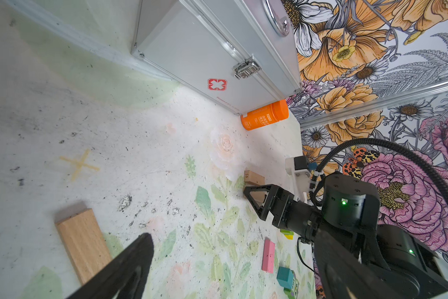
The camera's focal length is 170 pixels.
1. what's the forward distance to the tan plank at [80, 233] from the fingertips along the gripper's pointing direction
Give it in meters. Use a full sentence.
To be level with the tan plank at [80, 233], the gripper must still advance 0.047 m.
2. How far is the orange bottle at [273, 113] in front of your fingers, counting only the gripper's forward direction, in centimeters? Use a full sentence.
Only counting the approach direction, the orange bottle at [273, 113] is forward of the fingertip plane by 31.7 cm.
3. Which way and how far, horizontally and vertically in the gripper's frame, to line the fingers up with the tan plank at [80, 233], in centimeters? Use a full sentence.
The sideways and vertical offset from the gripper's axis to the tan plank at [80, 233] is 14.2 cm left and 5.1 cm down.
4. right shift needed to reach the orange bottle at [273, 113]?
Yes.
